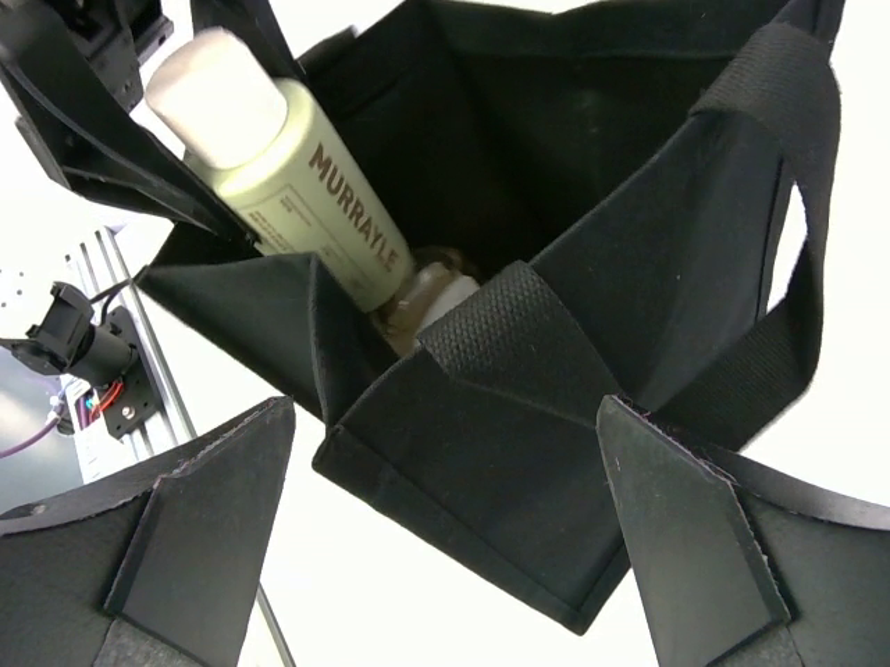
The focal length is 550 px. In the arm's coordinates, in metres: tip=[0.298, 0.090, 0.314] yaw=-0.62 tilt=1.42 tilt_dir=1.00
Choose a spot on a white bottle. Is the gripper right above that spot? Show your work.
White bottle: pixel (260, 139)
Going straight down, the gripper lands at: (527, 508)
Error right in the image ≈ -0.081 m
Error up in the image ≈ 0.133 m
Image right, in the arm's axes = (cos(yaw), sin(yaw)) = (cos(-0.62), sin(-0.62)) = (0.814, -0.581)
Image up, in the arm's axes = (-sin(yaw), cos(yaw)) = (0.581, 0.814)
Move = error right × image right + error up × image up = -0.081 × (0.814, -0.581) + 0.133 × (0.581, 0.814) = (0.011, 0.155) m
Goal = tip + move = (0.298, 0.090) + (0.011, 0.155) = (0.309, 0.245) m
Distance to move = √(0.011² + 0.155²) = 0.155 m
Lined up (within 0.02 m)? 0.155 ≥ 0.02, so no
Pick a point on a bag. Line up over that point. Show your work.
Bag: pixel (554, 146)
Going straight down, the gripper lands at: (527, 508)
Error right in the image ≈ 0.034 m
Error up in the image ≈ 0.215 m
Image right, in the arm's axes = (cos(yaw), sin(yaw)) = (cos(-0.62), sin(-0.62)) = (0.814, -0.581)
Image up, in the arm's axes = (-sin(yaw), cos(yaw)) = (0.581, 0.814)
Move = error right × image right + error up × image up = 0.034 × (0.814, -0.581) + 0.215 × (0.581, 0.814) = (0.153, 0.155) m
Goal = tip + move = (0.298, 0.090) + (0.153, 0.155) = (0.451, 0.245) m
Distance to move = √(0.153² + 0.155²) = 0.218 m
Lined up before the move (within 0.02 m)? 0.218 ≥ 0.02, so no
